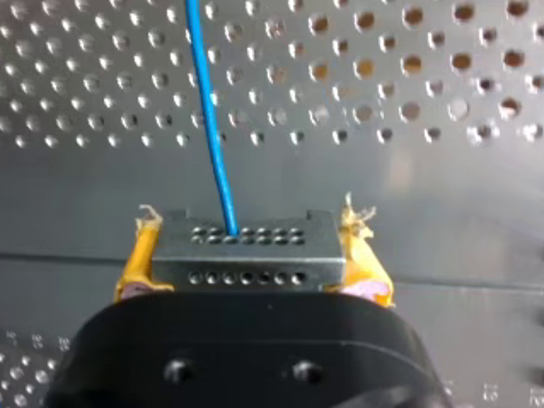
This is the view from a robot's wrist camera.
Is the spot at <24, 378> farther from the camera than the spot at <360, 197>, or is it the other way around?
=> the spot at <24, 378>
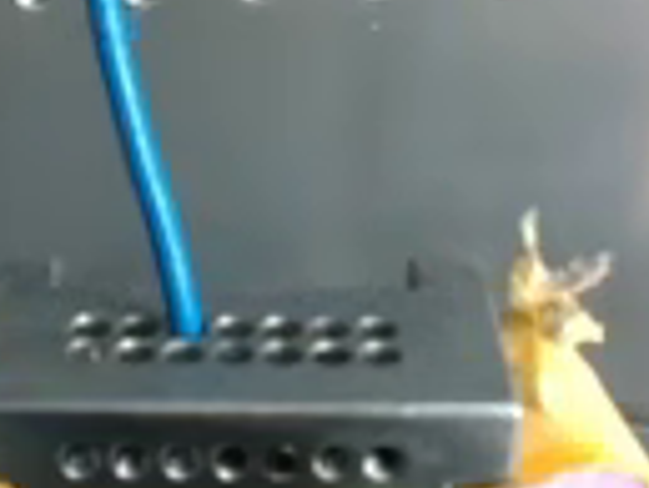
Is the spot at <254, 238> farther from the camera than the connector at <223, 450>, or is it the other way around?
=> the spot at <254, 238>
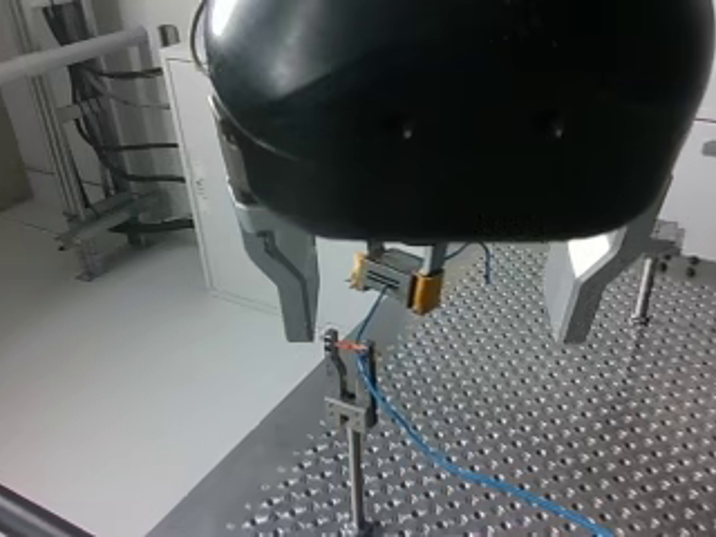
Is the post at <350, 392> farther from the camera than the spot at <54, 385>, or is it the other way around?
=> the spot at <54, 385>
